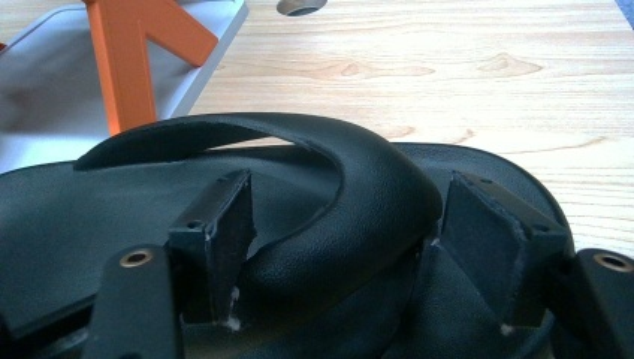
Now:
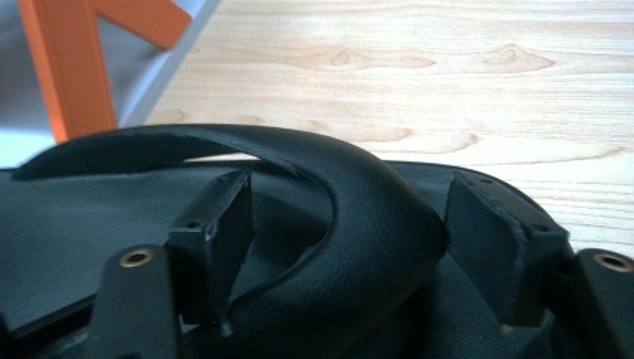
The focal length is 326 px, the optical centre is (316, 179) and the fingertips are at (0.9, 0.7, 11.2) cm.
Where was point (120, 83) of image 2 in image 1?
[161, 95]
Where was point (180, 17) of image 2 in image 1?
[209, 39]
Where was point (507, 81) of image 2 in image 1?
[500, 84]
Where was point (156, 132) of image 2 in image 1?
[193, 121]
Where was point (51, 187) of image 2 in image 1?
[105, 175]
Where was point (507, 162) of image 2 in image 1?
[500, 152]
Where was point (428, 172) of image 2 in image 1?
[431, 151]
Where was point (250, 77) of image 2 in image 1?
[270, 87]
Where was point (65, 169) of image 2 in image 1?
[115, 160]
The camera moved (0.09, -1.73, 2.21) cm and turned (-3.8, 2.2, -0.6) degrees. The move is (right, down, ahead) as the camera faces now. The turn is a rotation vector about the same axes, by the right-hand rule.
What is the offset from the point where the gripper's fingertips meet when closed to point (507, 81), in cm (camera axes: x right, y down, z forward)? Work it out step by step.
In image 1: (500, 84)
Lens distortion: small
Without the rotation = (500, 84) rotated by (3.8, -2.2, 0.6) degrees = (489, 64)
Disparity in x = 489 - 507 = -18 px
Pixels from centre = 489 - 316 = 173 px
Depth = (focal length * move right - pixels from centre * move ahead) / disparity = (326 * 0.09 - 173 * 2.21) / (-18) = (29.34 - 382.33) / (-18) = -352.99 / (-18) = 19.6 cm
Right of the camera = (x - centre x) * depth / focal length = (507 - 316) * 19.6 / 326 = 11.5 cm
Down from the camera = (y - centre y) * depth / focal length = (81 - 179) * 19.6 / 326 = -5.9 cm
Offset = (right, down, depth) - fingertips = (11.5, -5.9, 19.6) - (0.9, 0.7, 11.2) = (10.6, -6.6, 8.4) cm
If I closed now, would that point be between the fingertips? no
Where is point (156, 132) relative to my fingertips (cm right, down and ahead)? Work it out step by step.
In image 1: (193, 121)
Lens distortion: small
Without the rotation = (193, 121) rotated by (3.8, -2.2, 0.6) degrees = (177, 96)
Disparity in y = 96 - 132 = -36 px
Pixels from centre = 96 - 179 = -83 px
Depth = (focal length * move down - pixels from centre * move ahead) / disparity = (326 * (-1.73) - (-83) * 2.21) / (-36) = (-563.98 - (-183.43)) / (-36) = -380.55 / (-36) = 10.6 cm
Right of the camera = (x - centre x) * depth / focal length = (156 - 316) * 10.6 / 326 = -5.2 cm
Down from the camera = (y - centre y) * depth / focal length = (132 - 179) * 10.6 / 326 = -1.5 cm
Offset = (right, down, depth) - fingertips = (-5.2, -1.5, 10.6) - (0.9, 0.7, 11.2) = (-6.1, -2.2, -0.6) cm
If I closed now, would that point be between the fingertips? no
